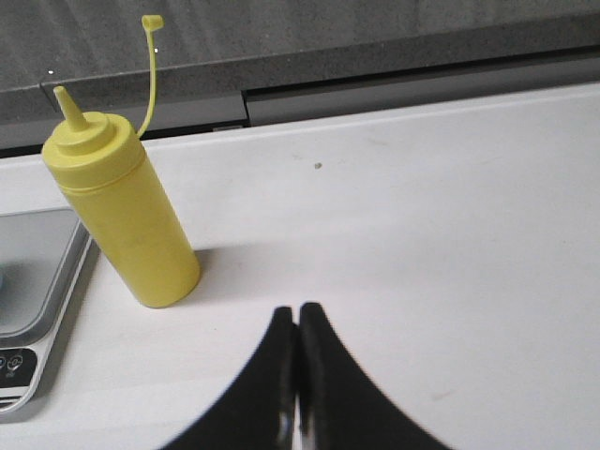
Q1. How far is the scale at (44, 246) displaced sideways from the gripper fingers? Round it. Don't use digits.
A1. left by nine inches

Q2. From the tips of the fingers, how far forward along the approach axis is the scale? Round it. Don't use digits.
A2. twelve inches

